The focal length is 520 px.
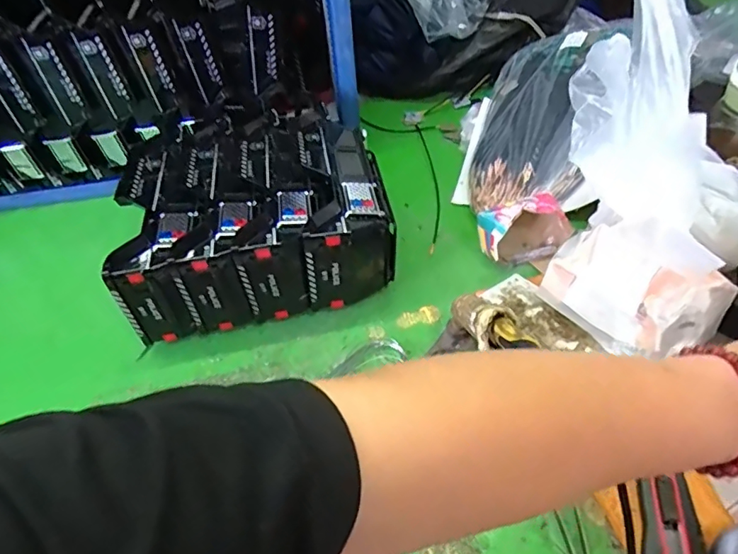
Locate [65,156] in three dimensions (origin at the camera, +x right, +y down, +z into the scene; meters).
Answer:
(-0.404, -0.161, 0.698)

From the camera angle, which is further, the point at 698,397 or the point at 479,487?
the point at 698,397

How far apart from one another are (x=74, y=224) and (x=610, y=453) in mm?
810

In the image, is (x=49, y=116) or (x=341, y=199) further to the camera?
(x=49, y=116)

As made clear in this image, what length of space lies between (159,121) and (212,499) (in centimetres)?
61.4

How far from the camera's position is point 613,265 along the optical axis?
18.08 inches

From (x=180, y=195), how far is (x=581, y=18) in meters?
0.734

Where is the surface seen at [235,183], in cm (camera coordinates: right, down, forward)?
(-13.6, -9.6, 53.4)

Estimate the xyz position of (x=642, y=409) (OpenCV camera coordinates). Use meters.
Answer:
(0.124, 0.060, 0.238)

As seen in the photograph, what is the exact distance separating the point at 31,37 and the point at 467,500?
727 mm

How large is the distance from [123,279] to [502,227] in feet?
1.222

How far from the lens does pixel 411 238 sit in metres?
0.626

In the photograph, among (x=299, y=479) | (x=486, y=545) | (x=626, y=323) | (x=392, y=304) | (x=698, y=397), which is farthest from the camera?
(x=392, y=304)

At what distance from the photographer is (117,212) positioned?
2.620ft

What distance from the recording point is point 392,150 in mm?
767

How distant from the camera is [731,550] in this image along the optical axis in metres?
0.352

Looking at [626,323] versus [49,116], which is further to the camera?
[49,116]

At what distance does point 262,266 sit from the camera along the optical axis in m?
0.482

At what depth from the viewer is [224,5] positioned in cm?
60.0

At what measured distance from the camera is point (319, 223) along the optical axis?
48.0cm

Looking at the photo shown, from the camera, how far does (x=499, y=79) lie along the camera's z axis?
0.758m

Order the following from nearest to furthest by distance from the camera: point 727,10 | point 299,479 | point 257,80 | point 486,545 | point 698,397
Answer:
1. point 299,479
2. point 698,397
3. point 486,545
4. point 257,80
5. point 727,10

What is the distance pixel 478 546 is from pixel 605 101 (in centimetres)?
42.1
